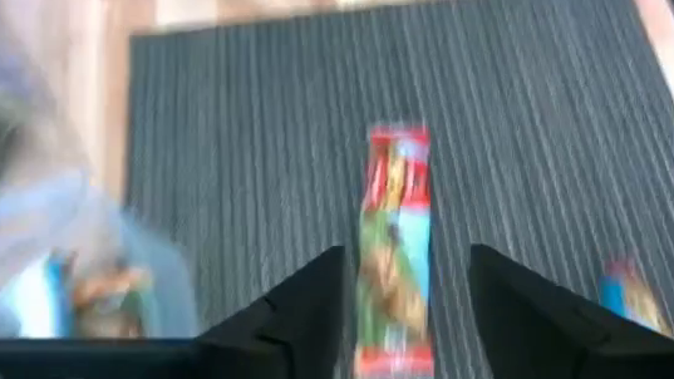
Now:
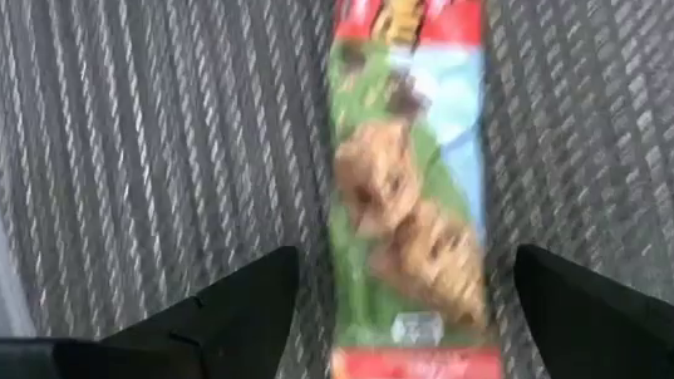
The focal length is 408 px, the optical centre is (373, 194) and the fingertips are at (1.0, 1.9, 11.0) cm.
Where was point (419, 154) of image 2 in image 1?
[399, 258]
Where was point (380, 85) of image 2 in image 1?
[383, 231]
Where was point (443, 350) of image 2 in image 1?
[407, 353]
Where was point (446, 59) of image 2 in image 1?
[413, 219]
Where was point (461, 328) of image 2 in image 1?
[415, 339]
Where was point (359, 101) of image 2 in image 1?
[372, 237]
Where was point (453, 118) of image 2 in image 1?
[416, 243]
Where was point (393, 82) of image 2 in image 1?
[389, 229]
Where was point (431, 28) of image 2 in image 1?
[406, 206]
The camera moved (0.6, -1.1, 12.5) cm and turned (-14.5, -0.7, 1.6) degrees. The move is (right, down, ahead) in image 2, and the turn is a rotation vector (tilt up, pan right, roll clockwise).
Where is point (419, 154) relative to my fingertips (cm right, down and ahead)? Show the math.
Match in image 1: (399, 258)
Lens distortion: small
Corrected for the turn = (399, 258) rotated by (14.5, 0.7, -1.6) degrees = (404, 153)
Parallax in x = 404 - 419 = -15 px
Pixels from centre = 404 - 373 = 31 px
Depth = (focal length × move right - pixels from centre × move ahead) / parallax = (408 × 0.6 - 31 × 12.5) / (-15) = (244.8 - 387.5) / (-15) = -142.7 / (-15) = 9.5 cm
Right of the camera = (x - centre x) × depth / focal length = (419 - 373) × 9.5 / 408 = 1.1 cm
Down from the camera = (y - centre y) × depth / focal length = (154 - 194) × 9.5 / 408 = -0.9 cm
Offset = (right, down, depth) - fingertips = (1.1, -0.9, 9.5) - (1.0, 1.9, 11.0) = (0.1, -2.8, -1.5) cm
Would the fingertips close on that exact spot? no
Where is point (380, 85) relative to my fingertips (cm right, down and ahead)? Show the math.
Match in image 1: (383, 231)
Lens distortion: small
Corrected for the turn = (383, 231) rotated by (14.5, 0.7, -1.6) degrees = (388, 127)
Parallax in y = 127 - 85 = 42 px
Pixels from centre = 127 - 194 = -67 px
Depth = (focal length × move down - pixels from centre × move ahead) / parallax = (408 × (-1.1) - (-67) × 12.5) / 42 = (-448.8 - (-837.5)) / 42 = 388.7 / 42 = 9.3 cm
Right of the camera = (x - centre x) × depth / focal length = (380 - 373) × 9.3 / 408 = 0.2 cm
Down from the camera = (y - centre y) × depth / focal length = (85 - 194) × 9.3 / 408 = -2.5 cm
Offset = (right, down, depth) - fingertips = (0.2, -2.5, 9.3) - (1.0, 1.9, 11.0) = (-0.8, -4.4, -1.7) cm
Would the fingertips close on that exact spot? no
